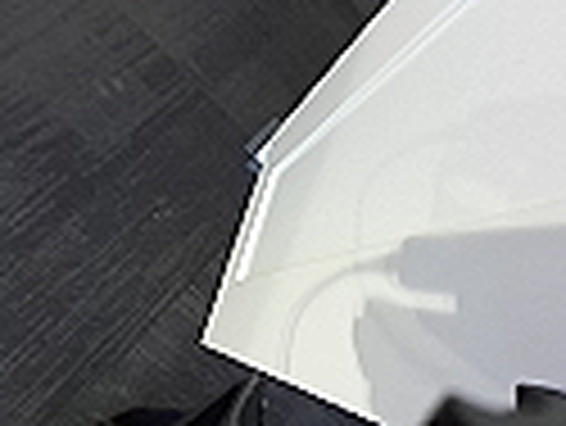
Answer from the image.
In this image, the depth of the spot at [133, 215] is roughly 0.757 m.
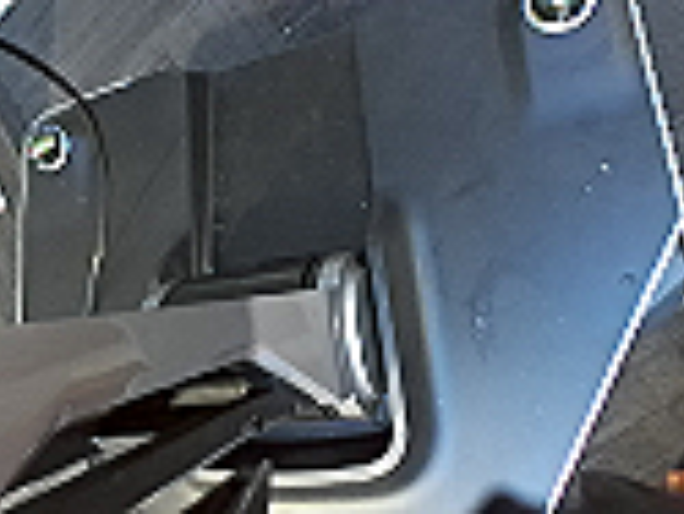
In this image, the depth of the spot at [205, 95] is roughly 0.529 m.
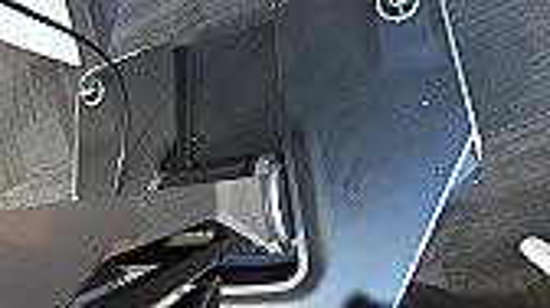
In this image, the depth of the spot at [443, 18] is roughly 0.373 m.
